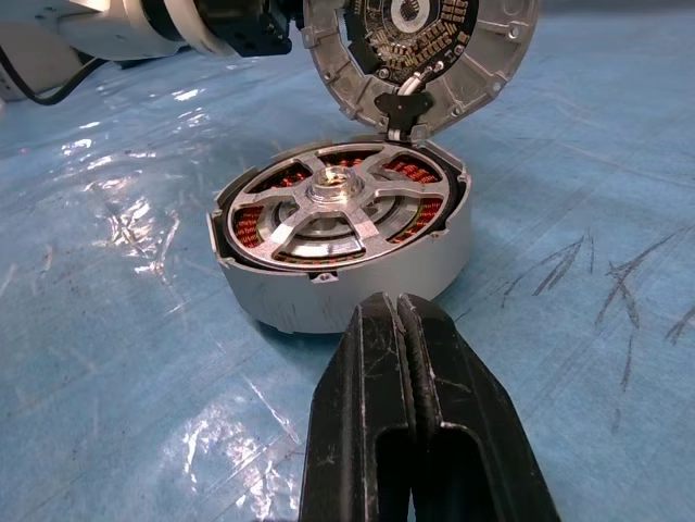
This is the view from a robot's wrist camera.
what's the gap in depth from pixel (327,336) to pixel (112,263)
6.7 cm
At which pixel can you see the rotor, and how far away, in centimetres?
(344,203), 14.4 cm
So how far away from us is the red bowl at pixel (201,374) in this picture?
not in this picture
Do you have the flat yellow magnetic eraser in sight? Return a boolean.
false
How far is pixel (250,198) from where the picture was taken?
16.0 cm
